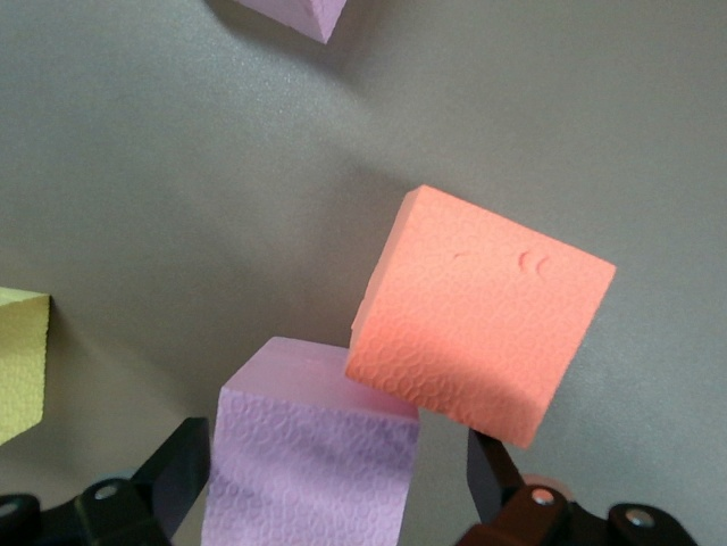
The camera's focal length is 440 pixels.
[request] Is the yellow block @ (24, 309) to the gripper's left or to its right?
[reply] Left.
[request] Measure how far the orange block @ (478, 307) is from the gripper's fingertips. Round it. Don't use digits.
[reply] Eight centimetres.
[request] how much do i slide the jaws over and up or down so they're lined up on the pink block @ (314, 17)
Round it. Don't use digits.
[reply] One centimetre left, fifteen centimetres up.
